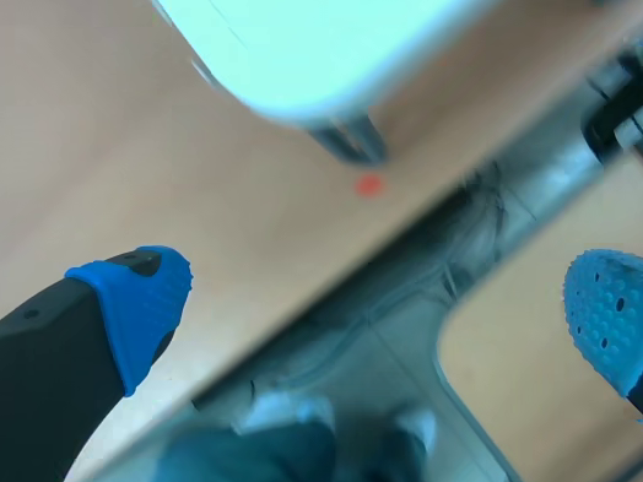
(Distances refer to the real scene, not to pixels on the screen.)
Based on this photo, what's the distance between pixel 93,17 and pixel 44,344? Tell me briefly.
Going straight from pixel 93,17 to pixel 44,344 covers 23.2 inches.
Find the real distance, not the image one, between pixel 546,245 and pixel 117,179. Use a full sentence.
A straight line from pixel 546,245 to pixel 117,179 would be 17.3 inches long.
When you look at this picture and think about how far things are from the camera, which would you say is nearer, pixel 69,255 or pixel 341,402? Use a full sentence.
Of pixel 69,255 and pixel 341,402, nearest the camera position is pixel 69,255.
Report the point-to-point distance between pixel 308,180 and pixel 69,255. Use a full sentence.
Pixel 69,255 lies at a distance from pixel 308,180 of about 11.4 inches.
